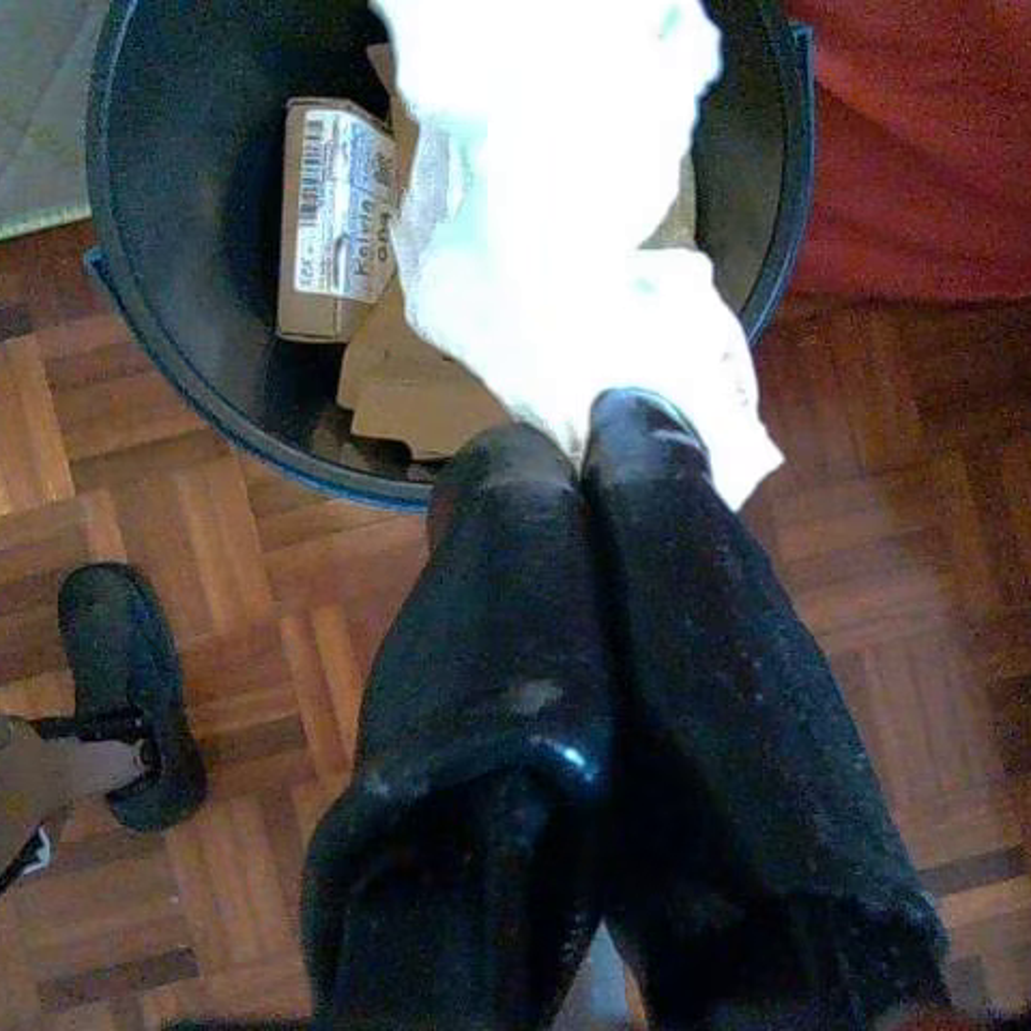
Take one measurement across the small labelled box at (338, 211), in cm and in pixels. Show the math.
True span ≈ 13.1 cm
Opposite edges: (333, 343), (343, 98)
Apparent span = √((343 − 333)² + (343 − 98)²) = 245 px
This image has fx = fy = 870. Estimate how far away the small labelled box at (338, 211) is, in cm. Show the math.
Distance from the camera = focal length × true span ÷ apparent span = 870 × 13.1 ÷ 245 = 46.5 cm
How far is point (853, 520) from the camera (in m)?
0.631
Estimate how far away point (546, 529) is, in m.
0.064
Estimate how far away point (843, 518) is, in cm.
63.1
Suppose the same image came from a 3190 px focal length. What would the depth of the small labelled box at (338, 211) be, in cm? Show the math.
Distance from the camera = focal length × true span ÷ apparent span = 3190 × 13.1 ÷ 245 = 170.6 cm
